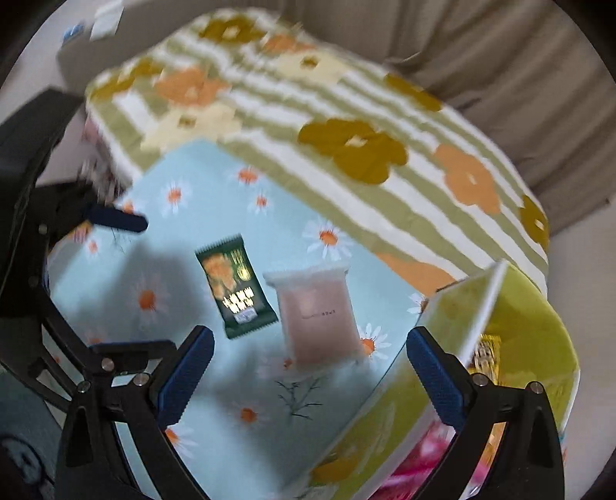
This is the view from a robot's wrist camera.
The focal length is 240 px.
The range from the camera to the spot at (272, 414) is 185 mm.
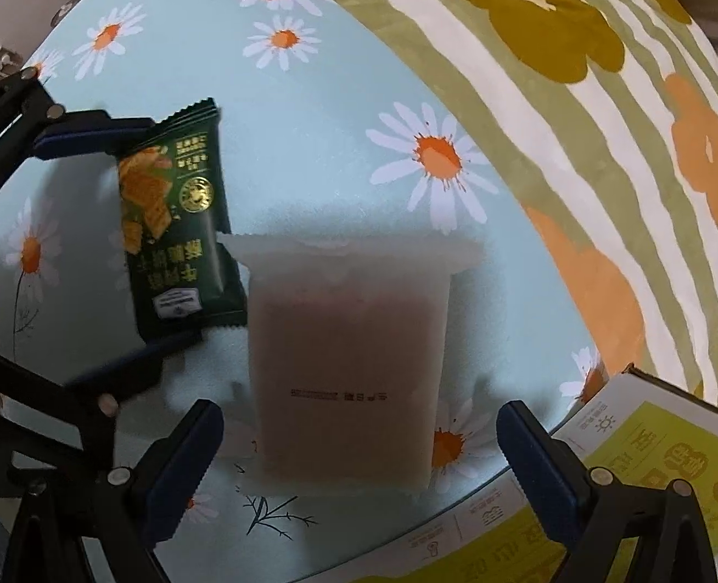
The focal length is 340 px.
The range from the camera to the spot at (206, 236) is 114 mm.
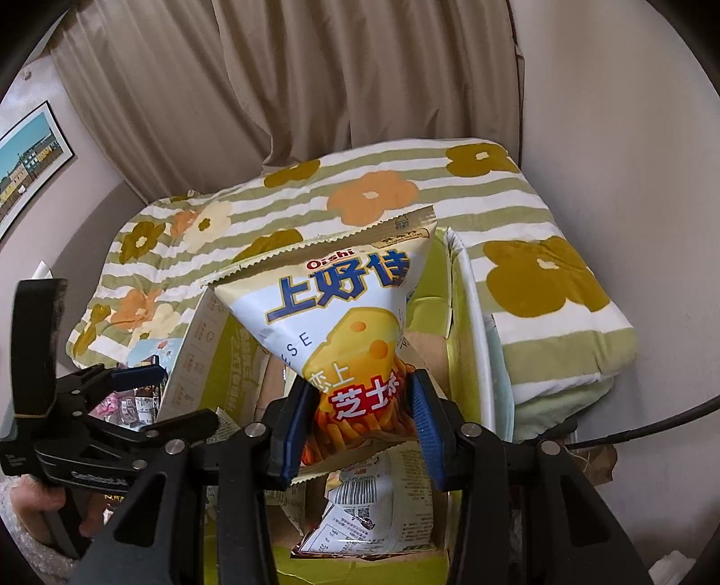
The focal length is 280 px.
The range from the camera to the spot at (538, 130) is 737 mm.
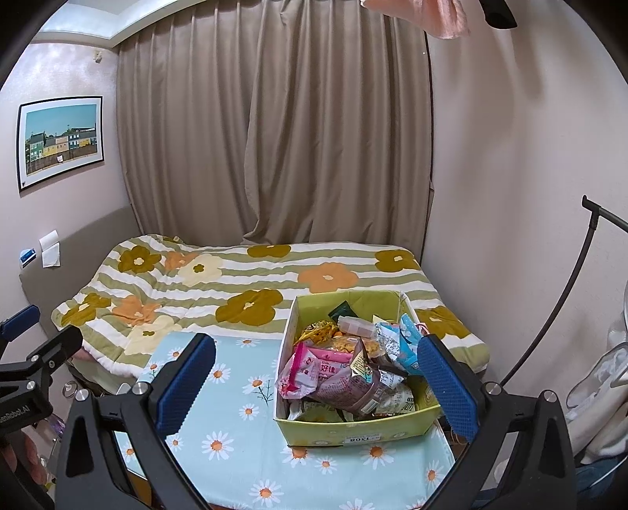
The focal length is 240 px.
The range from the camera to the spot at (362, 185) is 1425 mm.
